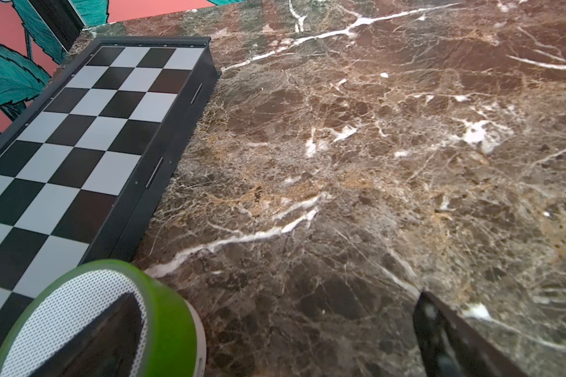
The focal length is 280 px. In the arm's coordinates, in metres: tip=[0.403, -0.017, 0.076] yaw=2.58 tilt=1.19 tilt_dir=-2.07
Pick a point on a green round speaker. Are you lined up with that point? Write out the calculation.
Green round speaker: pixel (168, 337)
Going straight down, the gripper lands at: (293, 340)
Gap right in the picture ≈ -0.038 m
Gap up in the picture ≈ -0.006 m
Picture right, in the arm's axes = (cos(yaw), sin(yaw)) = (cos(2.58), sin(2.58)) = (-0.846, 0.533)
Picture up, in the arm's axes = (-sin(yaw), cos(yaw)) = (-0.533, -0.846)
Move = gap right · picture right + gap up · picture up = -0.038 · (-0.846, 0.533) + (-0.006) · (-0.533, -0.846) = (0.035, -0.015) m
New position = tip + move = (0.403, -0.017) + (0.035, -0.015) = (0.438, -0.032) m
Length of the move = √(0.035² + (-0.015)²) = 0.038 m
Lined up (within 0.02 m)? 0.038 ≥ 0.02, so no
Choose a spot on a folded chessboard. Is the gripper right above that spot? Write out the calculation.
Folded chessboard: pixel (55, 172)
Going straight down, the gripper lands at: (293, 340)
Gap right in the picture ≈ -0.148 m
Gap up in the picture ≈ 0.085 m
Picture right, in the arm's axes = (cos(yaw), sin(yaw)) = (cos(2.58), sin(2.58)) = (-0.846, 0.533)
Picture up, in the arm's axes = (-sin(yaw), cos(yaw)) = (-0.533, -0.846)
Move = gap right · picture right + gap up · picture up = -0.148 · (-0.846, 0.533) + 0.085 · (-0.533, -0.846) = (0.080, -0.151) m
New position = tip + move = (0.403, -0.017) + (0.080, -0.151) = (0.483, -0.168) m
Length of the move = √(0.080² + (-0.151)²) = 0.171 m
Lined up (within 0.02 m)? 0.171 ≥ 0.02, so no
